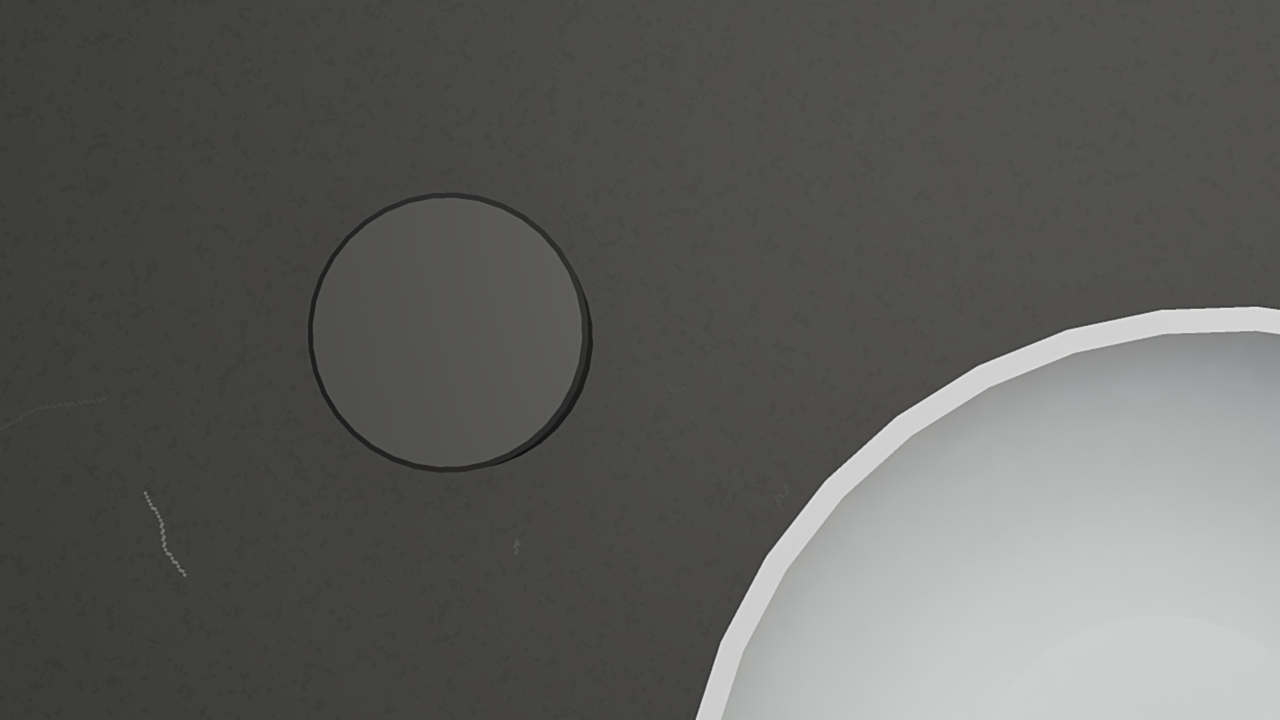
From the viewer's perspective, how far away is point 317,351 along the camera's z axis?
0.324 meters

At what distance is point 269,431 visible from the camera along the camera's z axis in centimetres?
35.1

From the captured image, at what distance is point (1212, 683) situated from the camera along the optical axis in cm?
34.5

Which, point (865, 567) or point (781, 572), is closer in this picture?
point (781, 572)

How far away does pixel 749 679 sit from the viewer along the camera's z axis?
31.4cm

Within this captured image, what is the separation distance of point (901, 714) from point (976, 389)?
0.200ft

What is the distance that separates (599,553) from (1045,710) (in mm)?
68

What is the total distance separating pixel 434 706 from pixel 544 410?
0.054 metres

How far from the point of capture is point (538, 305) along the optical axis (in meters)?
0.324

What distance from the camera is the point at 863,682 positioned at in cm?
33.8

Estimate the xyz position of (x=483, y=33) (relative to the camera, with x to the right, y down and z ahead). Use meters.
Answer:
(-0.023, -0.048, 0.352)

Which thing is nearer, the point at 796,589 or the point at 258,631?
the point at 796,589

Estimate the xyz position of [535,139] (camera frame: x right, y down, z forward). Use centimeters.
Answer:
(-1.5, -3.2, 35.2)

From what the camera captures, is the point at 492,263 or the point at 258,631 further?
the point at 258,631

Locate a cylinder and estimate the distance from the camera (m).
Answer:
(449,333), 0.324 m

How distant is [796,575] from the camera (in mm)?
314

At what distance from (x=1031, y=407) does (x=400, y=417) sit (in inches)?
3.32

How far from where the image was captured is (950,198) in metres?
0.351
